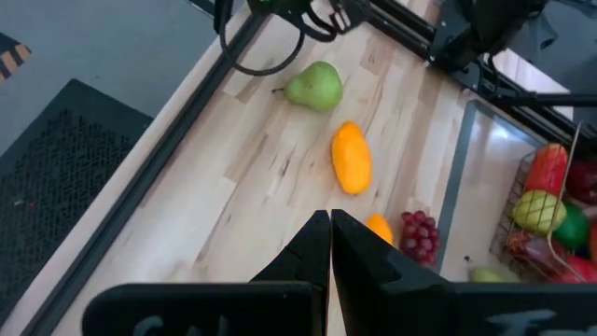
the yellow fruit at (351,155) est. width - 0.06 metres.
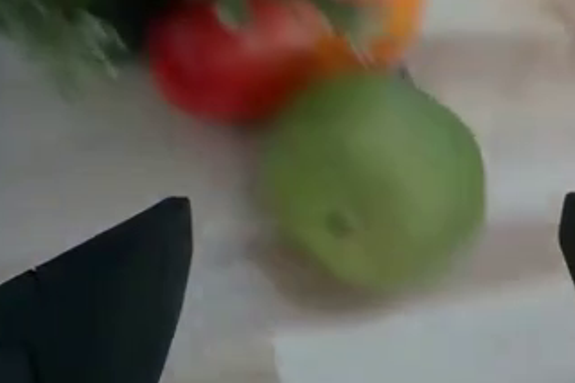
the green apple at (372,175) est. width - 0.07 metres.
